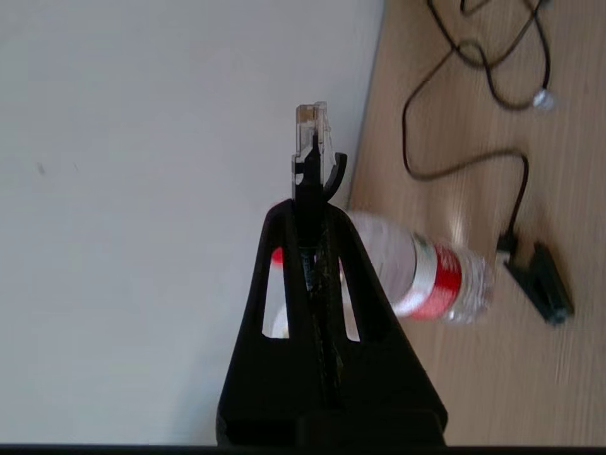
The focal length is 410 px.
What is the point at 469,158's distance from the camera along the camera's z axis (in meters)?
0.437

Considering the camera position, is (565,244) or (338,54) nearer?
(565,244)

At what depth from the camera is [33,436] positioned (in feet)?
1.083

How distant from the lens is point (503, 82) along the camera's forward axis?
0.428 metres

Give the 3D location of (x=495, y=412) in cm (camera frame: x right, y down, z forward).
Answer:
(16.1, 15.5, 35.4)

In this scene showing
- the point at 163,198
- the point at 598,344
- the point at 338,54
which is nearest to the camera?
the point at 598,344

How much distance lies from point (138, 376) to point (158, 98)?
271 mm

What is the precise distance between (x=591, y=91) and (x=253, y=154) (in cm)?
31.5

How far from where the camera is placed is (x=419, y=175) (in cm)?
48.3

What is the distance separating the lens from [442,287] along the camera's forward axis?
1.081ft

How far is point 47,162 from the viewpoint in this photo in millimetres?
338

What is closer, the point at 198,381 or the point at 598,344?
the point at 598,344

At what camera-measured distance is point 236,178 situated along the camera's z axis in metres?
0.450

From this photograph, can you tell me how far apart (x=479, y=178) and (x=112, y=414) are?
1.377ft

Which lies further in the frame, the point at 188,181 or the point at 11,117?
the point at 188,181

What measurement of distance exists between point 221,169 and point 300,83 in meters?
0.158

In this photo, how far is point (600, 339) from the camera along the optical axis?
312 millimetres

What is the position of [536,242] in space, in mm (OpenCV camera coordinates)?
(189, 13, 347)

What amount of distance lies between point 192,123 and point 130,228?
12.5cm

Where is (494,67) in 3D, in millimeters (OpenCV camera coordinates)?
(196, -165, 440)

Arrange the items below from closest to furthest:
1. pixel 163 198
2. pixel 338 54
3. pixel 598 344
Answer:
pixel 598 344
pixel 163 198
pixel 338 54

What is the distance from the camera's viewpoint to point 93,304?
0.357m

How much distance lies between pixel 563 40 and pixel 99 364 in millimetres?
516
